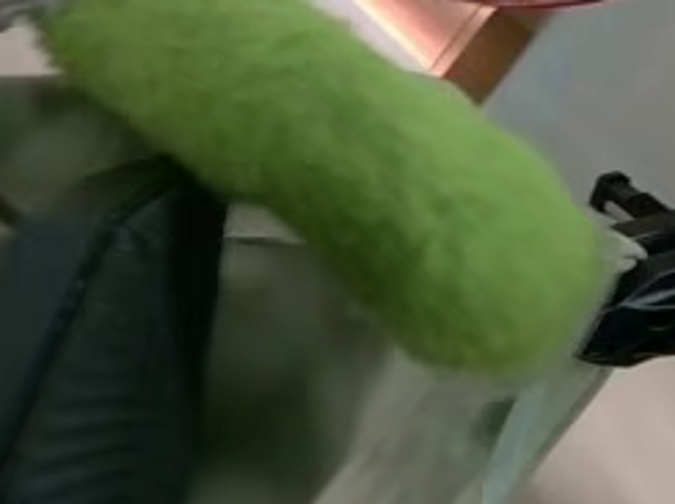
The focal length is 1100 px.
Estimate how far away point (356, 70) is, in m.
0.09
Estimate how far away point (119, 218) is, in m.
0.07
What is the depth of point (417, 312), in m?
0.08
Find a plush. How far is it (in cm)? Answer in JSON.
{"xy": [331, 147], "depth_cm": 8.2}
